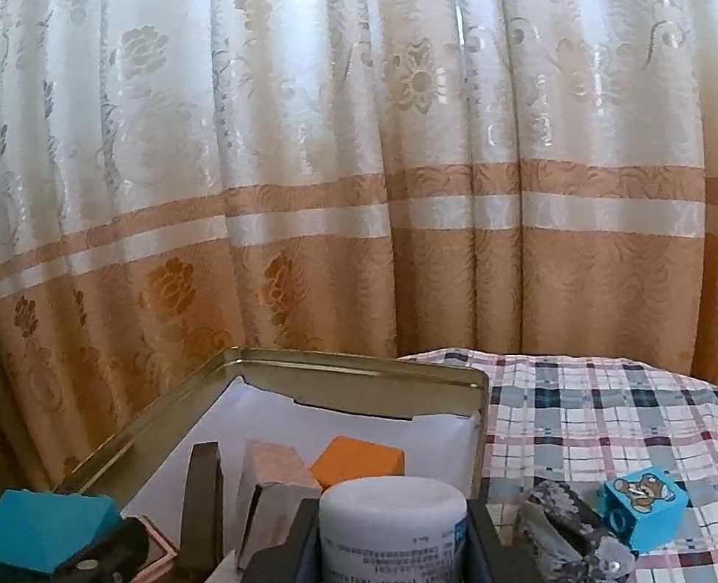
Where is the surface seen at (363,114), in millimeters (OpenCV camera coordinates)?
(2, -181, 434)

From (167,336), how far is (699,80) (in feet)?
2.405

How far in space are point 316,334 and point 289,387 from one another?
0.782 feet

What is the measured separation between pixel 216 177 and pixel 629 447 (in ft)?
1.906

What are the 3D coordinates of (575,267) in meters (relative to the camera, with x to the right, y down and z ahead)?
(0.206, -0.031, 0.406)

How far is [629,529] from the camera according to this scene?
6.49 inches

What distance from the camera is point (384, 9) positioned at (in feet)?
1.363

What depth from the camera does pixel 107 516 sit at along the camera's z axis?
129 millimetres

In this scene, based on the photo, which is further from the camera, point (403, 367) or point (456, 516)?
point (403, 367)

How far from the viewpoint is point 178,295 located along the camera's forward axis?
1.971ft

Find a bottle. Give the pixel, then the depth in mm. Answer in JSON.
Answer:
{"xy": [391, 573], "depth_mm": 80}

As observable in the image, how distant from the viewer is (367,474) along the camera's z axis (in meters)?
0.198

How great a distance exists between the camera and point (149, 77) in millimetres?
524

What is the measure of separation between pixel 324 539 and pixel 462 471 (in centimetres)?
17.4

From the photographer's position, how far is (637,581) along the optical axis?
15.2 centimetres

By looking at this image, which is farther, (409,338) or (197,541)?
(409,338)

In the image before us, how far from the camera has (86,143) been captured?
581mm

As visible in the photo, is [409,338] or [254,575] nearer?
[254,575]
